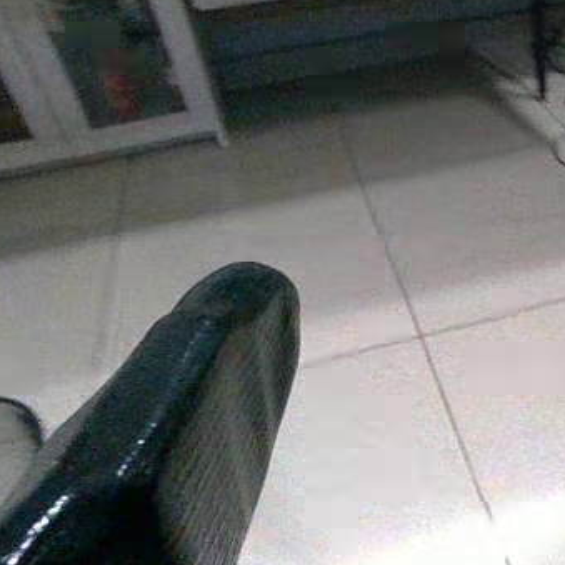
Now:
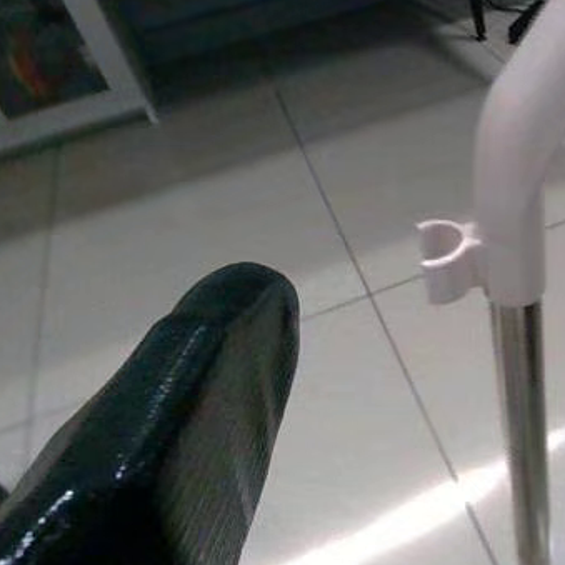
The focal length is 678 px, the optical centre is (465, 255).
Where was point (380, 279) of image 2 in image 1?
[432, 322]
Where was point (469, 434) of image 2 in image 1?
[508, 478]
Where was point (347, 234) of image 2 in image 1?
[401, 273]
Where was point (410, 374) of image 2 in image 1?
[455, 416]
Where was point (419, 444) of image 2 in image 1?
[459, 486]
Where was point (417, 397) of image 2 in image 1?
[460, 440]
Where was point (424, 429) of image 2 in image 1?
[464, 471]
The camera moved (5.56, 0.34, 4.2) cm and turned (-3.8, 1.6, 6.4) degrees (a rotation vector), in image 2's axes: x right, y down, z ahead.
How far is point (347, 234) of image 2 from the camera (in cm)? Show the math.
In image 1: (401, 273)
Lens distortion: small
With the camera's turn undone = (401, 273) rotated by (3.8, -1.6, -6.4) degrees = (382, 236)
Disparity in x = 382 - 347 = 35 px
Pixels from centre = 382 - 465 = -83 px
Depth = (focal length * move right - pixels from centre * move ahead) / disparity = (678 * 5.56 - (-83) * 4.2) / 35 = (3769.68 - (-348.6)) / 35 = 4118.28 / 35 = 117.7 cm
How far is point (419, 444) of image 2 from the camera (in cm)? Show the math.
In image 1: (459, 486)
Lens distortion: small
With the camera's turn undone = (459, 486) rotated by (3.8, -1.6, -6.4) degrees = (463, 437)
Disparity in x = 463 - 419 = 44 px
Pixels from centre = 463 - 465 = -2 px
Depth = (focal length * move right - pixels from centre * move ahead) / disparity = (678 * 5.56 - (-2) * 4.2) / 44 = (3769.68 - (-8.4)) / 44 = 3778.08 / 44 = 85.9 cm
